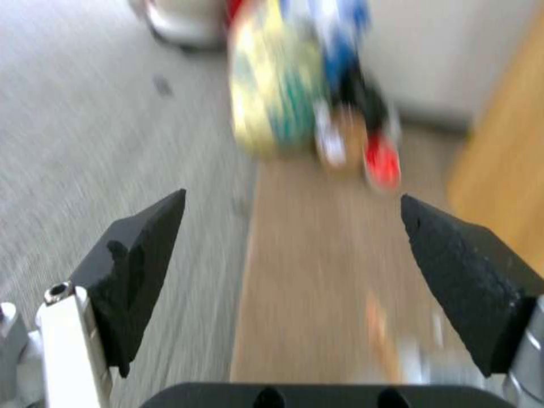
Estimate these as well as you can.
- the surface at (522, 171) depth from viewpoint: 59.2 centimeters.
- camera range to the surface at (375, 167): 81.3 centimeters.
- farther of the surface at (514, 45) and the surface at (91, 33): The surface at (91, 33).
